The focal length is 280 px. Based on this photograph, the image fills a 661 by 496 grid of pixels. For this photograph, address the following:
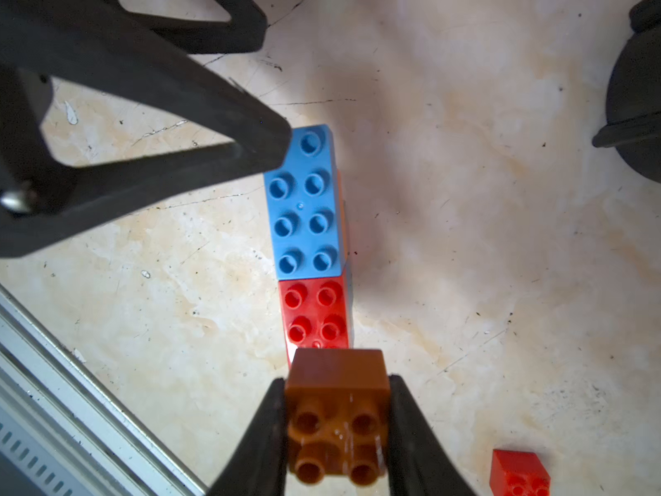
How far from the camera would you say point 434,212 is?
0.643 feet

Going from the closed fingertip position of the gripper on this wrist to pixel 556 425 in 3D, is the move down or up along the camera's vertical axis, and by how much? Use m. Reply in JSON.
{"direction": "down", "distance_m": 0.075}

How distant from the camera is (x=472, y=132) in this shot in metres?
0.18

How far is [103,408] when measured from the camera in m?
0.26

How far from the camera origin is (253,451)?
0.06 meters

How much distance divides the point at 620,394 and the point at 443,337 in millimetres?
130

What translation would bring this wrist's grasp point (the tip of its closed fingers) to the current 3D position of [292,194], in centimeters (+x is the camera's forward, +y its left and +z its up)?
(3.1, 1.9, 7.2)

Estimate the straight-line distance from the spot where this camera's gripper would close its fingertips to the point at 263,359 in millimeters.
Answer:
149

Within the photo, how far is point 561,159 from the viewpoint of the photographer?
18.1 cm

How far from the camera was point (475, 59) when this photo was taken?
178 millimetres

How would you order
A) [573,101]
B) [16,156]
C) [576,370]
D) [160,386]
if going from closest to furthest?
[16,156] → [573,101] → [576,370] → [160,386]

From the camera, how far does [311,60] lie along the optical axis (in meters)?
0.19

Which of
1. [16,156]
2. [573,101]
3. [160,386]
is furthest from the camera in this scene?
[160,386]

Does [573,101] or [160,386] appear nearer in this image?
[573,101]

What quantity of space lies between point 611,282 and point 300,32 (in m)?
0.27

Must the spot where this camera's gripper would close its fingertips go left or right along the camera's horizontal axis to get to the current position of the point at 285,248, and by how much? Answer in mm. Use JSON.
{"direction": "left", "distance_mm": 22}

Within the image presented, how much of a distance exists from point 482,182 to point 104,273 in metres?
0.30

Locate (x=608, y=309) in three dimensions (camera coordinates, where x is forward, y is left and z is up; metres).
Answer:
(0.192, -0.194, -0.040)

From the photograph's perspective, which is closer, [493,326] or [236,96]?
[236,96]

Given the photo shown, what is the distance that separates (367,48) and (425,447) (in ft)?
0.68

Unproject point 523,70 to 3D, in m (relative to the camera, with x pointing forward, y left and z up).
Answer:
(0.176, -0.124, 0.106)

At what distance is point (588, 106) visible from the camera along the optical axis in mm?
175

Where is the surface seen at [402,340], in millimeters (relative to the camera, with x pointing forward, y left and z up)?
(213, -55, -66)

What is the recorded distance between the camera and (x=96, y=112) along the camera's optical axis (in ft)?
0.70

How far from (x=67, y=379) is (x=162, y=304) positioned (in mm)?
123

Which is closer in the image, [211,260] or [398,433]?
[398,433]

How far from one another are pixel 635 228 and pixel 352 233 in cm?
18.8
